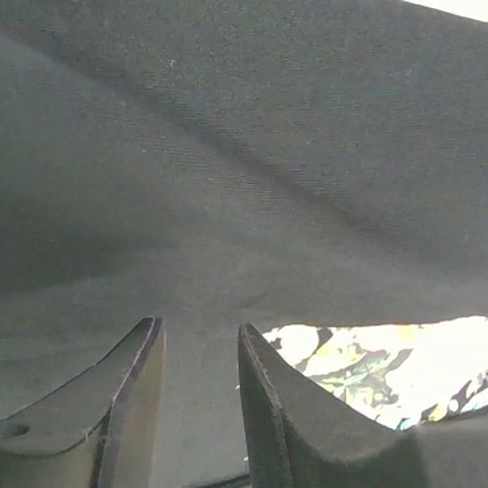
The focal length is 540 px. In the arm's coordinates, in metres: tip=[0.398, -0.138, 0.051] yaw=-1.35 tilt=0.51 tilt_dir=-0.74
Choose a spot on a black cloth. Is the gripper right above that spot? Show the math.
Black cloth: pixel (51, 139)
Where the gripper would land: (158, 273)
Offset right in the picture ~ -0.028 m
Offset up in the picture ~ 0.052 m
Picture right, in the arm's axes = (cos(yaw), sin(yaw)) = (cos(-1.35), sin(-1.35)) = (0.219, -0.976)
Picture up, in the arm's axes = (-sin(yaw), cos(yaw)) = (0.976, 0.219)
Move = offset right * picture right + offset up * picture up = -0.028 * (0.219, -0.976) + 0.052 * (0.976, 0.219) = (0.045, 0.039) m
Goal = tip + move = (0.398, -0.138) + (0.045, 0.039) = (0.443, -0.099) m
Length of the move = sqrt(0.045**2 + 0.039**2) = 0.060 m
Lined up (within 0.02 m)? 0.060 >= 0.02, so no
